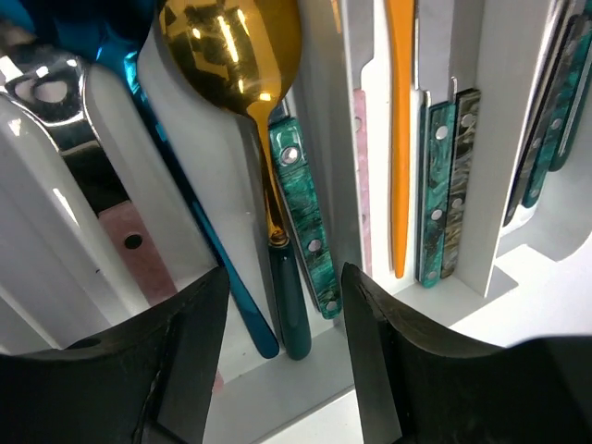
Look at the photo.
What is the fingertip distance to the knife at x=566, y=30?
Answer:
Approximately 16.0 centimeters
How far would the fingers have to move in a straight line to touch the blue spoon?
Answer:
Approximately 9.9 centimeters
